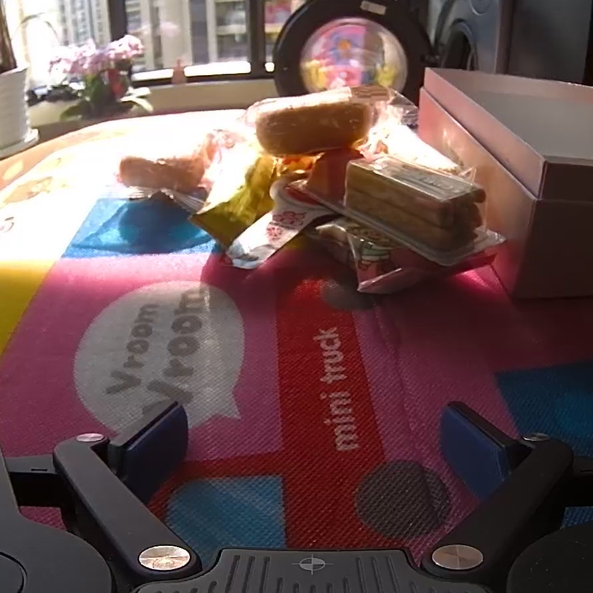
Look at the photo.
In this photo, the way the yellow packet at (236, 208) must go, left or right, to reach the round black-rimmed toy at (352, 52) is right.
the round black-rimmed toy at (352, 52) is the destination; in depth from the camera, the yellow packet at (236, 208) goes farther
With the wrapped bread roll at (311, 121) as reference, camera depth of the round black-rimmed toy at (352, 52): farther.
